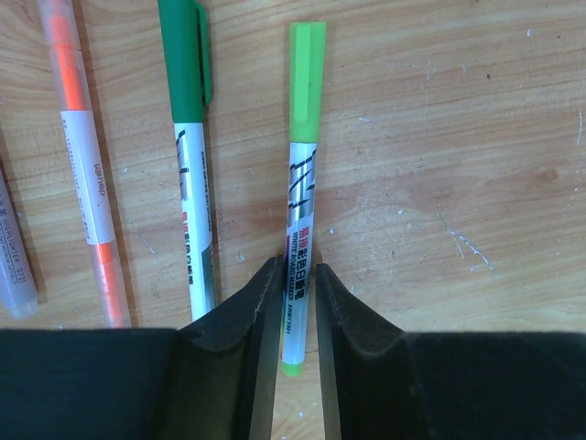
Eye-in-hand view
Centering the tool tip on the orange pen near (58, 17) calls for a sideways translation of 0.079 metres to the left.
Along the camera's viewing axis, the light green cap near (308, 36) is 0.117 metres out.
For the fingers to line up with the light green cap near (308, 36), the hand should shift 0.003 metres to the right.
